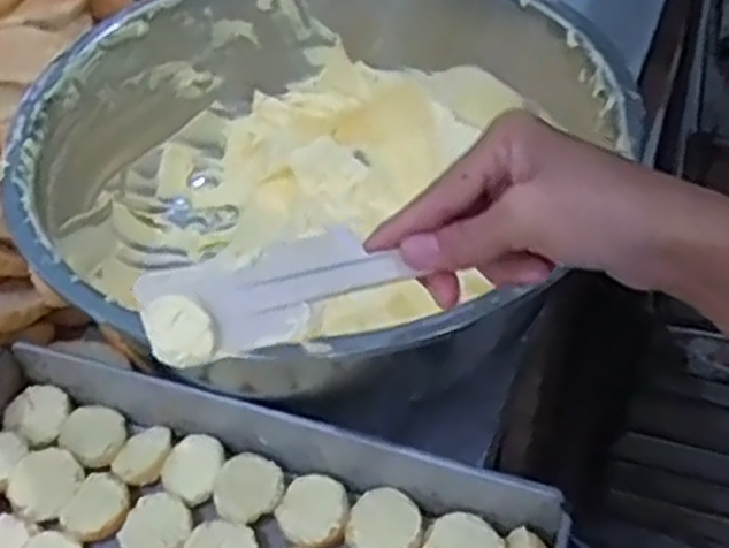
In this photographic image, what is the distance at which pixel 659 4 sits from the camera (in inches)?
33.83

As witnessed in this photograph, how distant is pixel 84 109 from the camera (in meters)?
0.611

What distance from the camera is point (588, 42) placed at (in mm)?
575

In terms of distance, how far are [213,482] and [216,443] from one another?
26 millimetres

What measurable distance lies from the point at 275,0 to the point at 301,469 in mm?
370

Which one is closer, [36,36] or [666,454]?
[36,36]

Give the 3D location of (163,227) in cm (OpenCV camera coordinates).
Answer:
(-15.8, -3.7, 67.4)

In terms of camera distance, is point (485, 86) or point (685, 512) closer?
point (485, 86)

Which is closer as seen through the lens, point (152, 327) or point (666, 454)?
point (152, 327)

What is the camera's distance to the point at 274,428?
1.655 ft

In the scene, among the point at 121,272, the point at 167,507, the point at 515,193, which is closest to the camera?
the point at 515,193

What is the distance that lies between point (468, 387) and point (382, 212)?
0.158 m

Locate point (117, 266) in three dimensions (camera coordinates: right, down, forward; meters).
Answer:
(-0.180, -0.005, 0.622)

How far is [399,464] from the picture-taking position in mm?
484

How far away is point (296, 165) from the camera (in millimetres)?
646

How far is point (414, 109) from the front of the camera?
0.703 metres

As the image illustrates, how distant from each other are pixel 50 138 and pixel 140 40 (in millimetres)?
118

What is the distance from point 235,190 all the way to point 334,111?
105 mm

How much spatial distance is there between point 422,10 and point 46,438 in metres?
0.414

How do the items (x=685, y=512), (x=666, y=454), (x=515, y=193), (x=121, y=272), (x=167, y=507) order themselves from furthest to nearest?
(x=685, y=512) → (x=666, y=454) → (x=121, y=272) → (x=167, y=507) → (x=515, y=193)

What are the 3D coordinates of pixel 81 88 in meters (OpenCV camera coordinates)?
(-0.201, -0.132, 0.606)

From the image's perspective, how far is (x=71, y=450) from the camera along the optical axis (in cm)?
52.1

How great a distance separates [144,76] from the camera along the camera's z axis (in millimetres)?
660
